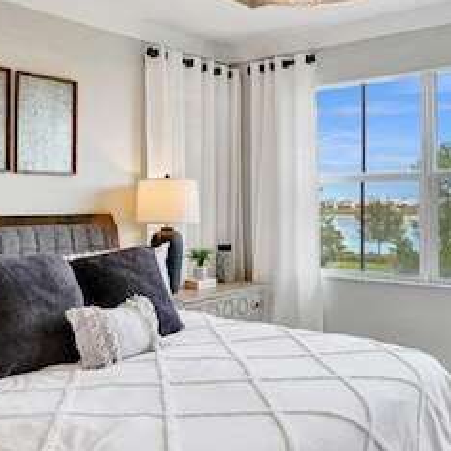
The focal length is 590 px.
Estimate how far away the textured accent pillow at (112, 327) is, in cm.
227.3
